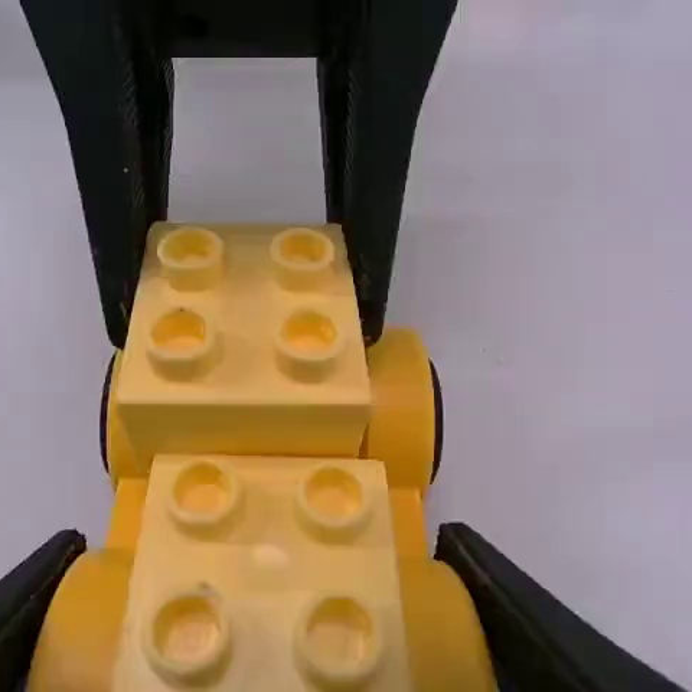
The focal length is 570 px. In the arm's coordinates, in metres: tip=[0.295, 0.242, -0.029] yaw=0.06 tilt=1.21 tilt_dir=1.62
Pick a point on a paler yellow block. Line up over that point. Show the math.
Paler yellow block: pixel (265, 577)
Going straight down, the gripper lands at: (266, 560)
Gap right in the image ≈ 0.000 m
Gap up in the image ≈ -0.013 m
Image right, in the arm's axes = (cos(yaw), sin(yaw)) = (cos(0.06), sin(0.06)) = (0.998, 0.060)
Image up, in the arm's axes = (-sin(yaw), cos(yaw)) = (-0.060, 0.998)
Move = gap right × image right + gap up × image up = 0.000 × (0.998, 0.060) + (-0.013) × (-0.060, 0.998) = (0.001, -0.013) m
Goal = tip + move = (0.295, 0.242) + (0.001, -0.013) = (0.296, 0.229) m
Distance to move = √(0.001² + (-0.013)²) = 0.013 m
Already lined up (within 0.02 m)? 0.013 < 0.02, so yes
